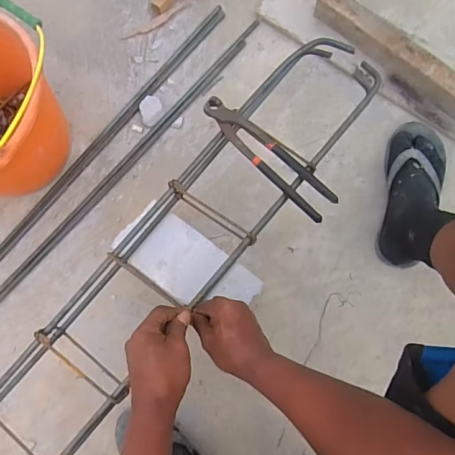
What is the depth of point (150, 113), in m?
0.824
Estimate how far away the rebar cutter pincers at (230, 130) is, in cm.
58.2
